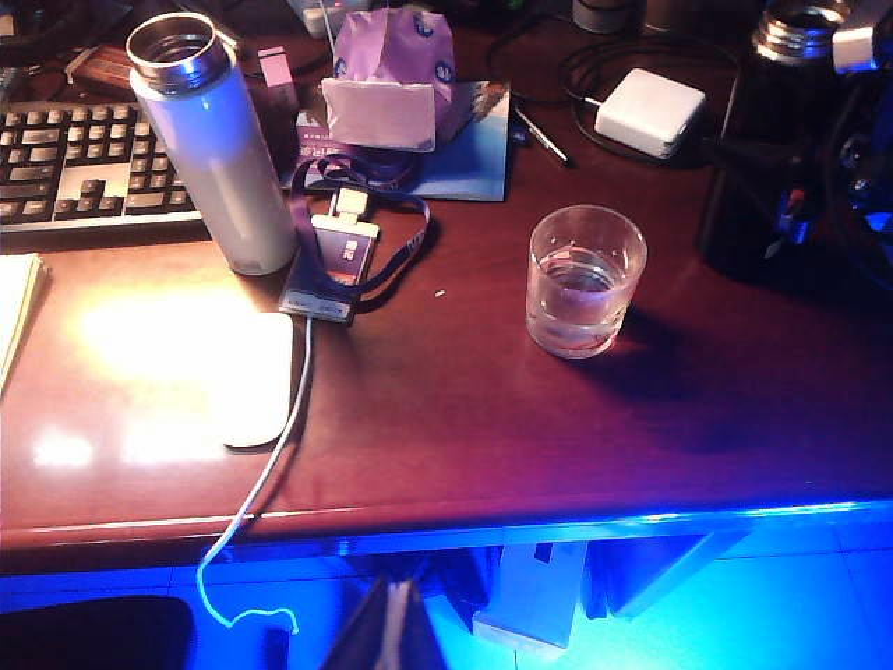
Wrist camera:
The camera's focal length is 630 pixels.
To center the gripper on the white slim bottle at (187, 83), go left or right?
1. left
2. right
1

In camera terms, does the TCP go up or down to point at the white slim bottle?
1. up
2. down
1

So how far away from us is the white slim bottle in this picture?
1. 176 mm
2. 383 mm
2

